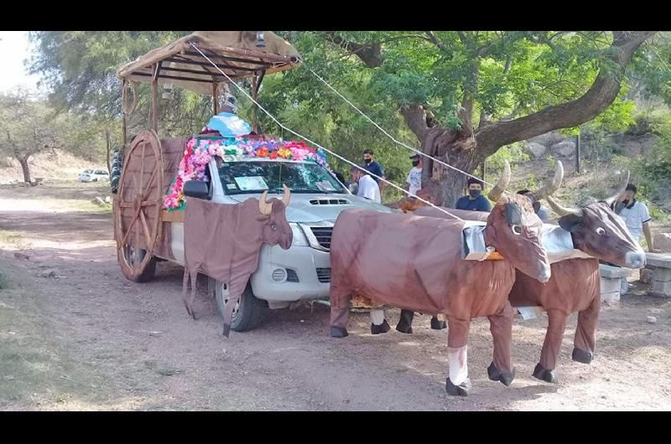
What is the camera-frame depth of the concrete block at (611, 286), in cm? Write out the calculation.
Opposite edges: (600, 285), (621, 285)
Real size across the view ≈ 29.7 cm
Apparent size = 621 − 600 = 21 px
Focal length ≈ 610 px
Depth = focal length × real size ÷ apparent size = 610 × 29.7 ÷ 21 = 862.7 cm
